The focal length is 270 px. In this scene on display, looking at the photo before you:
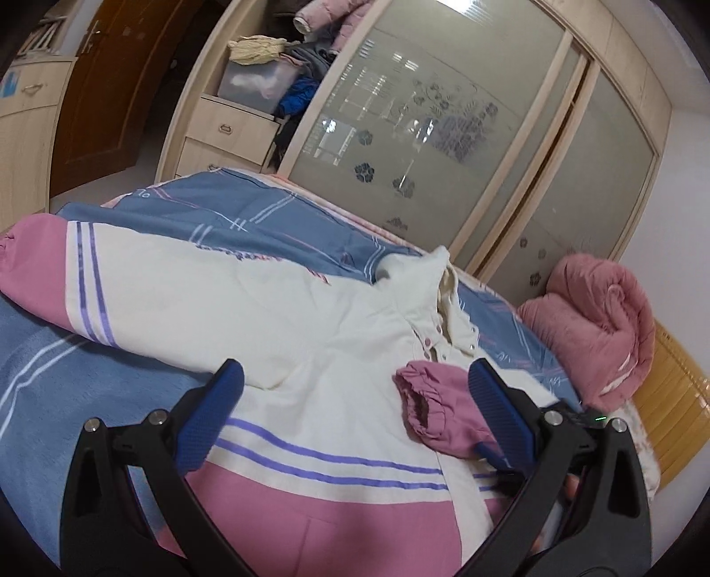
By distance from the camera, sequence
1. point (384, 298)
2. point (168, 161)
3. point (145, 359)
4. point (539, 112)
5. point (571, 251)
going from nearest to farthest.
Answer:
point (145, 359) → point (384, 298) → point (539, 112) → point (168, 161) → point (571, 251)

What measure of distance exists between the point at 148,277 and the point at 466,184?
1.097 m

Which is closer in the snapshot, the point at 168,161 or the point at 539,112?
the point at 539,112

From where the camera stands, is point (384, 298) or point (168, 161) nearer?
point (384, 298)

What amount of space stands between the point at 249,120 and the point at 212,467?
1182 mm

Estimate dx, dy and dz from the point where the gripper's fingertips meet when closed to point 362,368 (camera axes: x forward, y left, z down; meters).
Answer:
(0.186, -0.008, 0.068)

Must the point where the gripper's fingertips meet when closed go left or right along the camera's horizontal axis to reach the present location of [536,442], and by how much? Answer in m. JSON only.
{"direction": "right", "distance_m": 0.054}

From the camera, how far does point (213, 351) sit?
200 millimetres

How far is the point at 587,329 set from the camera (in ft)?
2.348

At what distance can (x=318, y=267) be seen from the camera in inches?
17.63

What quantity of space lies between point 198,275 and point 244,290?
54 mm

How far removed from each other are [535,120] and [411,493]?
130.9cm

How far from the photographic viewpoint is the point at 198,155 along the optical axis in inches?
38.93

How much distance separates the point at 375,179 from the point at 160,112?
2032 mm

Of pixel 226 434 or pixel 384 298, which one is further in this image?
pixel 384 298

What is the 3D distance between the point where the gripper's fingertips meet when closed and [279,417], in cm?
11.5

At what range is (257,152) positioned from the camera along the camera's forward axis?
0.994 metres

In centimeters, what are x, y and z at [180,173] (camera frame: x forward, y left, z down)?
(102.9, 83.6, -51.8)

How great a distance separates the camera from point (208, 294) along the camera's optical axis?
24.4 cm

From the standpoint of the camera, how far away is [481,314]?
803mm

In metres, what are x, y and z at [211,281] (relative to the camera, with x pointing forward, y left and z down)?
(0.261, 0.153, -0.001)

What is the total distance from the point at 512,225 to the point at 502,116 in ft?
1.632

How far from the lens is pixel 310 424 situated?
0.702 ft

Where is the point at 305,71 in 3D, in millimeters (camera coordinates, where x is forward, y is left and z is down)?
(853, 205, -860)

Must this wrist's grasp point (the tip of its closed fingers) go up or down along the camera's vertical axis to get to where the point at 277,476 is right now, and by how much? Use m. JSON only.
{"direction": "down", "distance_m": 0.106}

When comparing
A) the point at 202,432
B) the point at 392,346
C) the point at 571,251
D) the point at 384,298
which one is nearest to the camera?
the point at 202,432

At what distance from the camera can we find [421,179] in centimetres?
100.0
